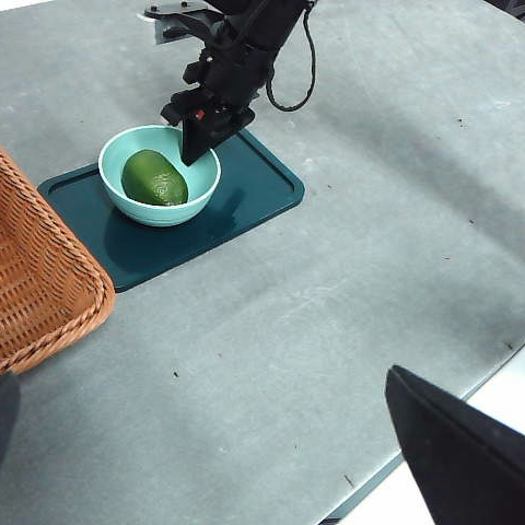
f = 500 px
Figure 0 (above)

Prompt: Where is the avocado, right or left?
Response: left

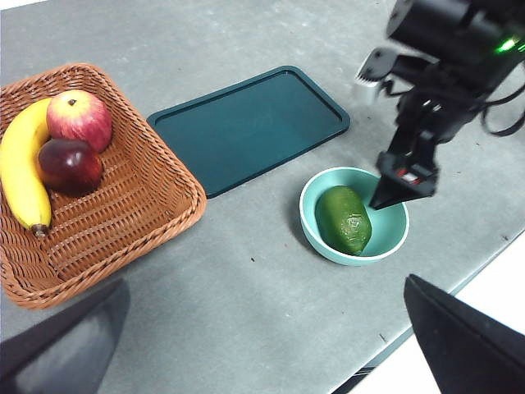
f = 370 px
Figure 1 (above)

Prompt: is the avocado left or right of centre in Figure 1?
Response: right

